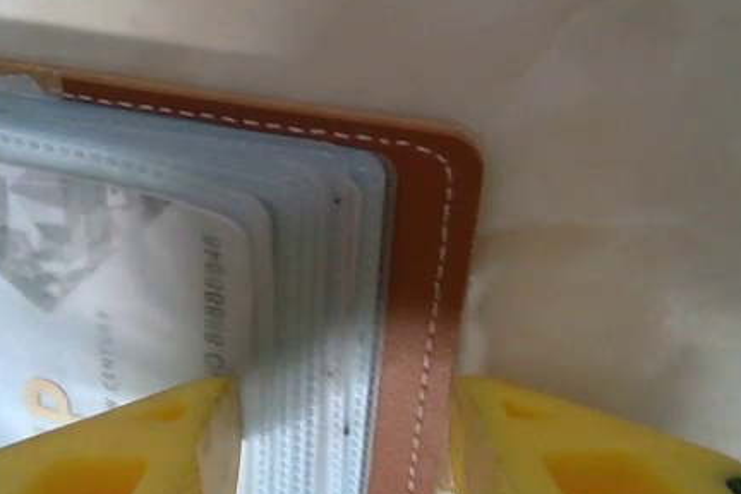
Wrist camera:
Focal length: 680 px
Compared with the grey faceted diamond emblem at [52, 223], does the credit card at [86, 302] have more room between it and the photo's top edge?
yes
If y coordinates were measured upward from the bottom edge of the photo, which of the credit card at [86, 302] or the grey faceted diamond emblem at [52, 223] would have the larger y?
the grey faceted diamond emblem
